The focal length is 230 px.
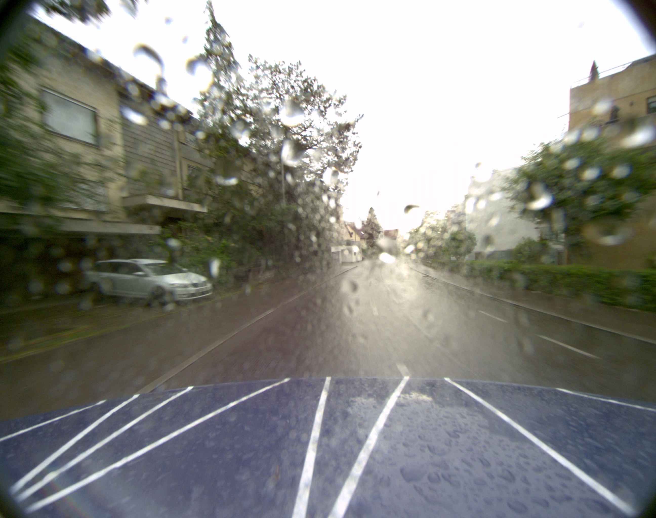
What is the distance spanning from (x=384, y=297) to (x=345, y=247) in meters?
36.3

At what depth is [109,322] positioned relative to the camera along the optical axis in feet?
20.1

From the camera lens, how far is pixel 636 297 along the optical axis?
564 centimetres

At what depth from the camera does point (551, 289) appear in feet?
26.5

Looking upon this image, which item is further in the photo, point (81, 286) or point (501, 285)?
point (501, 285)

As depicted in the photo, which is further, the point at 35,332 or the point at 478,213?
the point at 478,213

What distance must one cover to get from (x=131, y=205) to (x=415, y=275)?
60.5 feet

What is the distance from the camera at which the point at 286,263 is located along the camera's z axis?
1523 cm

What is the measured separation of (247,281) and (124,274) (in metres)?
5.36

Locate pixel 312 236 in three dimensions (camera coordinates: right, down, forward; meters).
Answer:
(-1.12, -1.67, 15.58)

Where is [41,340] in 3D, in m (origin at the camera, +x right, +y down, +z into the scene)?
(-5.95, 1.64, 4.77)

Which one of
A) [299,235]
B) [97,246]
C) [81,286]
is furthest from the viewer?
[299,235]

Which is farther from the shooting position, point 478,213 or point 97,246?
point 478,213

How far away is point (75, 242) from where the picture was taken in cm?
929

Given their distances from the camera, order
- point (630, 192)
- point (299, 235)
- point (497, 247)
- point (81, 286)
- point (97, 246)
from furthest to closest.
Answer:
point (497, 247) → point (299, 235) → point (97, 246) → point (81, 286) → point (630, 192)

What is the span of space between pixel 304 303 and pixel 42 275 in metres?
9.65

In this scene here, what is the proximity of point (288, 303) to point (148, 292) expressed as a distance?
4.47m

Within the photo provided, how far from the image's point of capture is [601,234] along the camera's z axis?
25.2ft

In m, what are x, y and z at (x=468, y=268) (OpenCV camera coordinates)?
(8.71, 0.45, 14.45)

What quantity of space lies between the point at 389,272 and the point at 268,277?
13106 millimetres

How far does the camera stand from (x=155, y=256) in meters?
9.91

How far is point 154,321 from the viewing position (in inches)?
245

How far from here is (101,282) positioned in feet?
25.6
